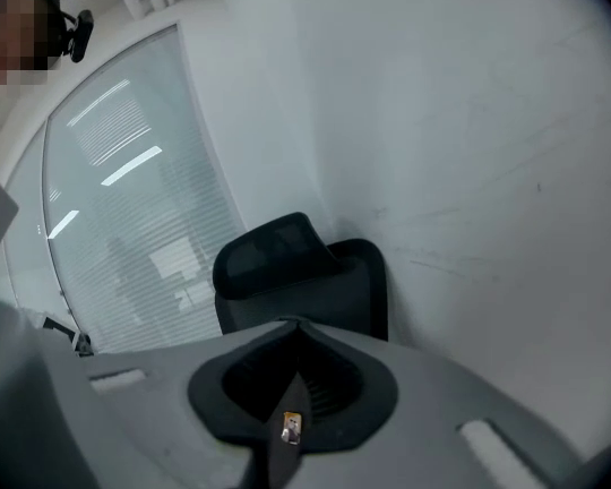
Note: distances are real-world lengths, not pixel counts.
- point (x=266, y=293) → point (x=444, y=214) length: 44.5 centimetres
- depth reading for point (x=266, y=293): 47.1 centimetres
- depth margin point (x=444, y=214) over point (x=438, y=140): 4.1 centimetres
